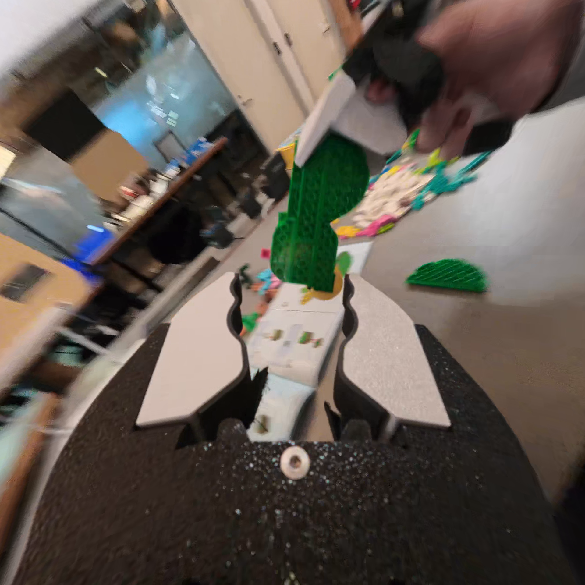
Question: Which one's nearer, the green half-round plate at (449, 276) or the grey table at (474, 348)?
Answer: grey table

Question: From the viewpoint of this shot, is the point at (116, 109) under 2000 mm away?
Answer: no

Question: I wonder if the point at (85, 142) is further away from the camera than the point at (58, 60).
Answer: no

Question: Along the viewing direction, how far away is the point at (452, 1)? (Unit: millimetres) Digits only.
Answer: 151

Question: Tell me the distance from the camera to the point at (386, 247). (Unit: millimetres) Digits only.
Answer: 297

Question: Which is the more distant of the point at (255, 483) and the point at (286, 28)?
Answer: point at (286, 28)

